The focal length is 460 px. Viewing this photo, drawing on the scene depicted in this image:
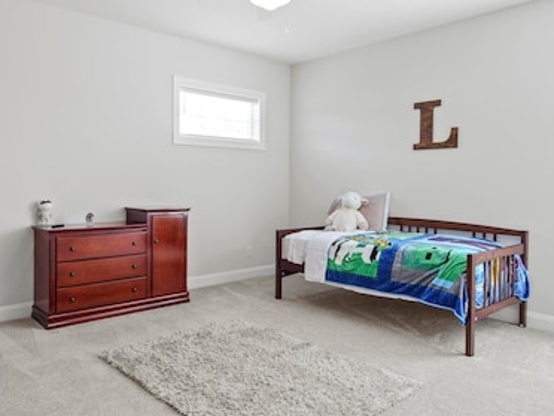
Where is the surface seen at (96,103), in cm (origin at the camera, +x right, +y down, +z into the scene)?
(-163, -94, 395)

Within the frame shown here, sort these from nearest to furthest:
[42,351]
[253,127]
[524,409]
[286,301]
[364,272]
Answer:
[524,409]
[42,351]
[364,272]
[286,301]
[253,127]

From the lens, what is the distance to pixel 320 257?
13.0ft

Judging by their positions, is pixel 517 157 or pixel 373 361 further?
pixel 517 157

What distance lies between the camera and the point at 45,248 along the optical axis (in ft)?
11.2

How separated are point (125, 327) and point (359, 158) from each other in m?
2.92

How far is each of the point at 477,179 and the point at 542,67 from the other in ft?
3.30

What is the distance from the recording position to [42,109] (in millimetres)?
3628

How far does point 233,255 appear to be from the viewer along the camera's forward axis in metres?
5.13

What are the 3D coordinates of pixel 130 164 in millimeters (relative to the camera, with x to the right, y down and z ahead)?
(-1401, -415, 4238)

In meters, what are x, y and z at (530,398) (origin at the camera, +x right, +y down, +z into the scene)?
(1.31, 0.99, 2.53)

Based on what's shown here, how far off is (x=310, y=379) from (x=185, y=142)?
2.82m

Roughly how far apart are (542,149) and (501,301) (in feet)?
4.05

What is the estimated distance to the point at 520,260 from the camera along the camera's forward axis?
3694 mm

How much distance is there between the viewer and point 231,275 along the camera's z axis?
5106mm

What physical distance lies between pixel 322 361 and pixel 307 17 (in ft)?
9.31

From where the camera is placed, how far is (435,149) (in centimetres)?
435

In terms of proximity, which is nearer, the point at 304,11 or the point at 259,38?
the point at 304,11

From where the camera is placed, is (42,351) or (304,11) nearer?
(42,351)

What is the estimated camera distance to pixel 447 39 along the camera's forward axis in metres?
4.21

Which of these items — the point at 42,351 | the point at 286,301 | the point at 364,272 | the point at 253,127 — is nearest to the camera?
the point at 42,351

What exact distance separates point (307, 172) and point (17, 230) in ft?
10.5

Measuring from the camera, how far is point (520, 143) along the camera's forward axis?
3.81 metres
